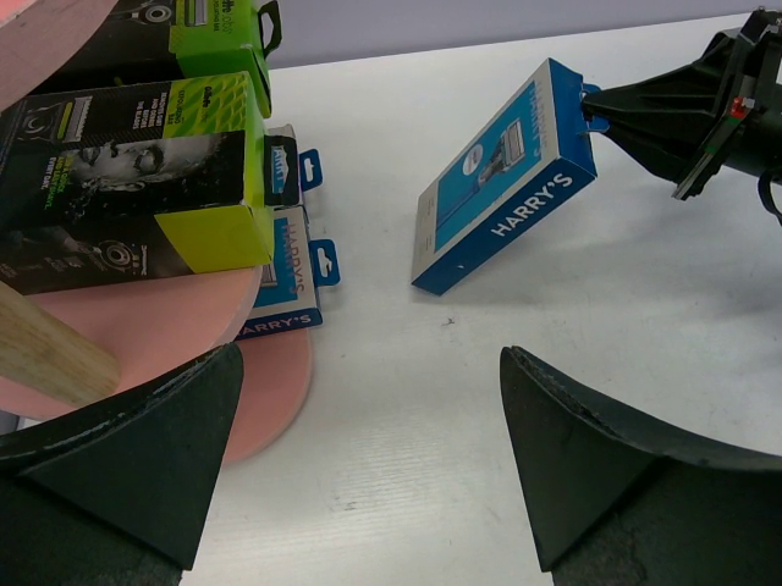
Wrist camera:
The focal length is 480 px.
the black-and-lime pack at (131, 182) left or right of hand: left
the black-and-lime pack at (131, 182) along-axis offset from fingertips: 108 mm
